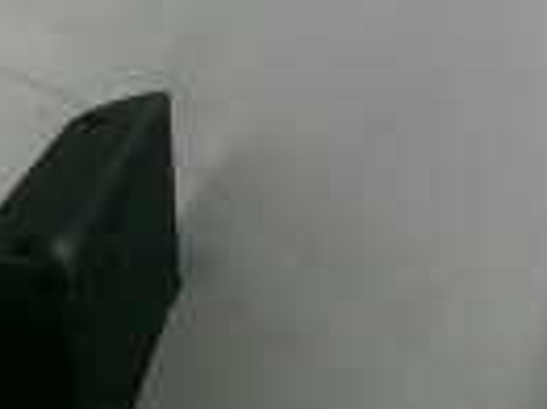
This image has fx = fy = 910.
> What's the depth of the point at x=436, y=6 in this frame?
0.118 meters
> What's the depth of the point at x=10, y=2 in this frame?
0.124 meters
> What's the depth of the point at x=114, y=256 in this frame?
0.076 meters
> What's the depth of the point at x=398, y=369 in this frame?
0.106 meters
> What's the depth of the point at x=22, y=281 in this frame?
0.067 meters
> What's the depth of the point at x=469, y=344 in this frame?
0.106 meters
